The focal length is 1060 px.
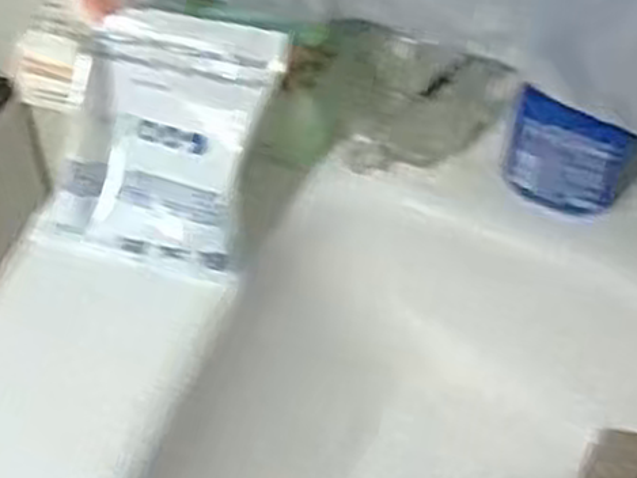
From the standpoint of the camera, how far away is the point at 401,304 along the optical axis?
709 millimetres

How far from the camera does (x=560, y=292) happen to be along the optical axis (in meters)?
0.704

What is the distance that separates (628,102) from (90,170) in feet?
0.972

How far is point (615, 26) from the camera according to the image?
44.4 centimetres

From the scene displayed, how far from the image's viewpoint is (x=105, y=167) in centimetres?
60.8

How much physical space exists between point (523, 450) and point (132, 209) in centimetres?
30.4

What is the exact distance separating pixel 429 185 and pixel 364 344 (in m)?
0.114

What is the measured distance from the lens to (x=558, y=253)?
0.697 metres

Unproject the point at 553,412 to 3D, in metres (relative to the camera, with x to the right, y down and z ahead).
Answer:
(0.146, 0.109, 0.719)

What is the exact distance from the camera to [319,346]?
70.8 cm

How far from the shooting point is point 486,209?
0.690 meters

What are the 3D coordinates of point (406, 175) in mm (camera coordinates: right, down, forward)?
(53, -41, 679)

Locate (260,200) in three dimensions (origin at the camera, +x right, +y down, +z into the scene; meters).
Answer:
(-0.037, -0.024, 0.659)

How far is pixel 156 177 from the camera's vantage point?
0.603m

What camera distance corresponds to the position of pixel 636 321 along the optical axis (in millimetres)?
699

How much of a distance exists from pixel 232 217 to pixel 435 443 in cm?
22.6
